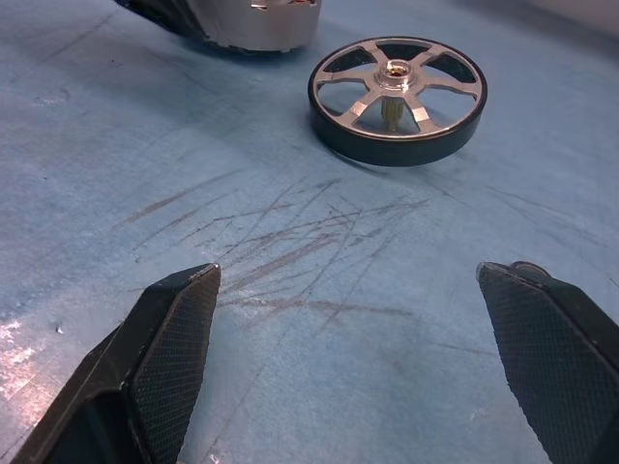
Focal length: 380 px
[request] In this picture, how far from the camera is point 236,388? Reply in plain English.
[reply] Roughly 10.6 cm from the viewpoint.
[request] Ranking point 91,130 and point 349,333 by distance from the camera, which comes out farther? Reply in plain English.
[reply] Point 91,130, it's more distant.
[request] Next: point 487,424 or point 613,280, which is closer to the camera? Reply in plain English.
[reply] It looks like point 487,424 is nearer.
[request] Estimate the distance from the camera to point 315,234. Reply in plain English.
[reply] Around 14.7 cm.
